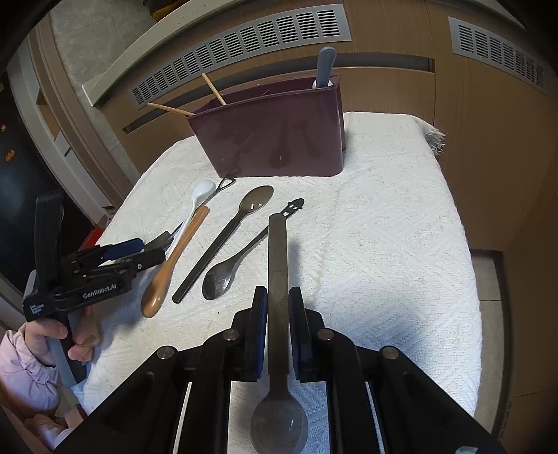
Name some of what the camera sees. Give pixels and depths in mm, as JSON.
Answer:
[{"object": "maroon utensil holder", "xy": [276, 146], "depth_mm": 226}, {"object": "dark metal spoon", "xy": [277, 265], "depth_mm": 129}, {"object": "grey-handled utensil", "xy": [325, 66], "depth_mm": 136}]

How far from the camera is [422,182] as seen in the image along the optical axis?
193mm

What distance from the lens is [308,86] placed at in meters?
0.217

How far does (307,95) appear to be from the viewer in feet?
0.544

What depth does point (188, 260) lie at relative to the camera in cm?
21.3

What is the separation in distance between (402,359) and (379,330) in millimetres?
78

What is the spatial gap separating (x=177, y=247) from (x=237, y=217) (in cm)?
7.7

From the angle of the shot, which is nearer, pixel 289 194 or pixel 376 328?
pixel 376 328

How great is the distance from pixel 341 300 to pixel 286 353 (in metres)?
0.067

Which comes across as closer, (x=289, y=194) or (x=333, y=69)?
(x=289, y=194)

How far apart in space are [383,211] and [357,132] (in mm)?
175

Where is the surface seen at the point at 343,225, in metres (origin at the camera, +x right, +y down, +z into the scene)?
(0.059, -0.010, 0.188)

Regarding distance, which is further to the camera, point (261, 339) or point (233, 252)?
point (233, 252)

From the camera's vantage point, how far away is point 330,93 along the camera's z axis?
0.163 m

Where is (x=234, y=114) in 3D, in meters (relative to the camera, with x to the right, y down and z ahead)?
(-0.047, -0.133, 0.204)

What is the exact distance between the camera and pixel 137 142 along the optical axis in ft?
1.878

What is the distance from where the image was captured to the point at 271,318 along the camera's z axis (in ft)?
0.351

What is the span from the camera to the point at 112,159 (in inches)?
22.41
